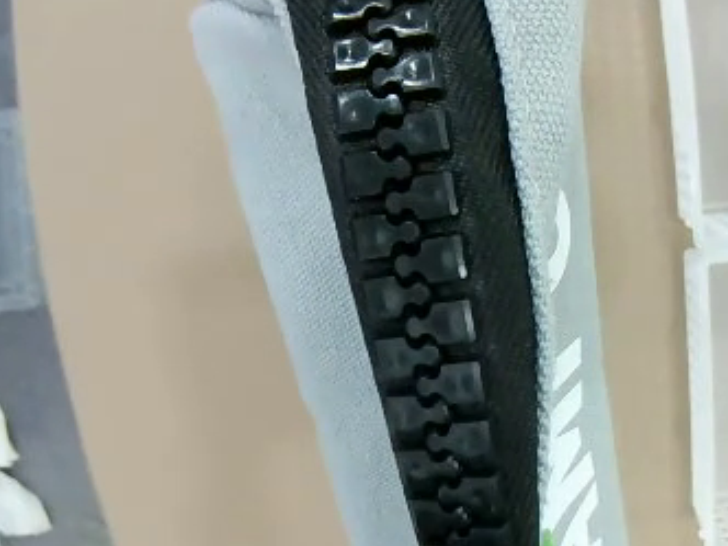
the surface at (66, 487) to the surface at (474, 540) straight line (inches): 64.9
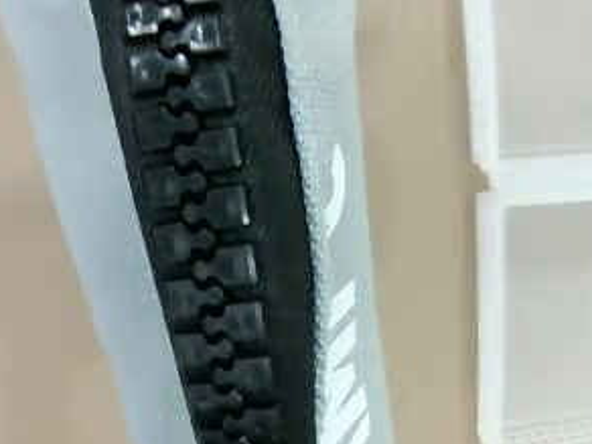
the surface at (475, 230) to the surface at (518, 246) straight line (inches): 1.4
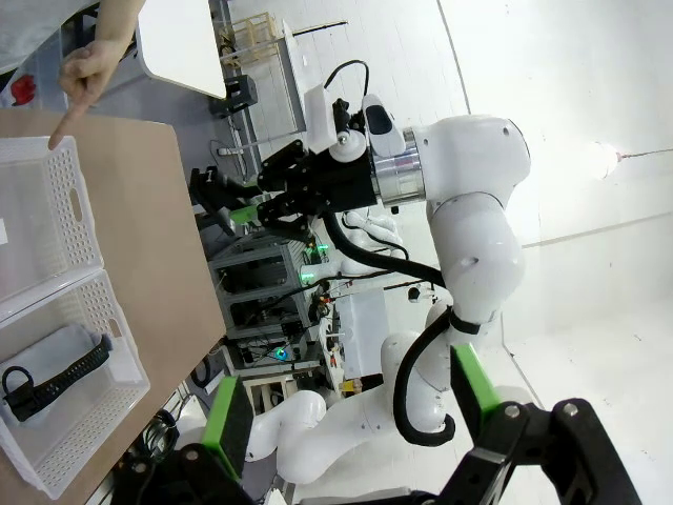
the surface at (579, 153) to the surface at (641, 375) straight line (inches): 104.0
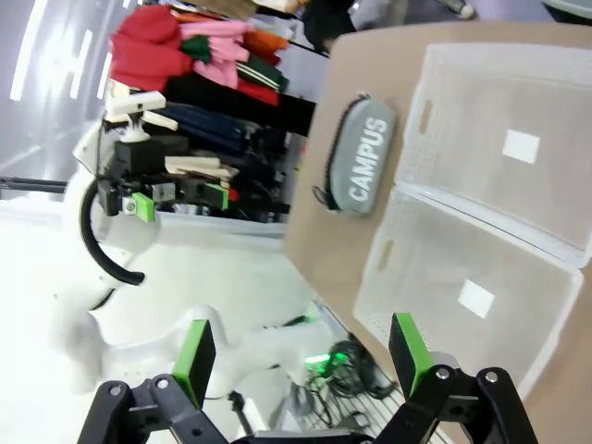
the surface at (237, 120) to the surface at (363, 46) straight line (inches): 47.6
